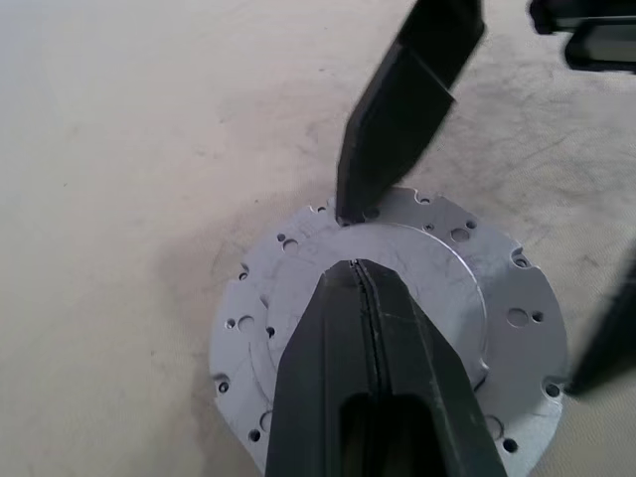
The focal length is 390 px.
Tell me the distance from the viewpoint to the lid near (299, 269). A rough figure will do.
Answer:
Looks like 0.12 metres.
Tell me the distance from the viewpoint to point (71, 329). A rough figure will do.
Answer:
Looks like 0.15 metres.
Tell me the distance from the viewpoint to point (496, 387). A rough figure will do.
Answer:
Looks like 0.09 metres.
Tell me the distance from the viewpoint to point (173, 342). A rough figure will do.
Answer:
Looks like 0.14 metres.
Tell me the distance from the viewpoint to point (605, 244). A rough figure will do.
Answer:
Looks like 0.13 metres.
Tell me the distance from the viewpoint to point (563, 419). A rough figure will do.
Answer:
Looks like 0.11 metres.
